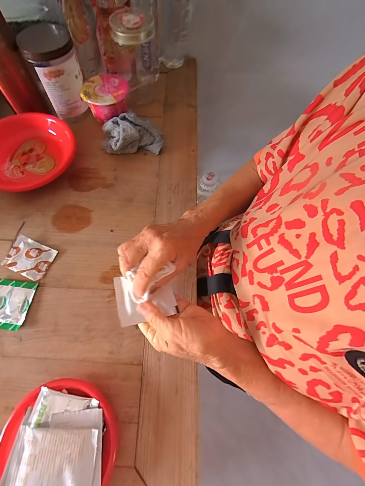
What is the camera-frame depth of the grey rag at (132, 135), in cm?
48.0
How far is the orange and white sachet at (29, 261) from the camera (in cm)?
38.9
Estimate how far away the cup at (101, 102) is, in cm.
50.5
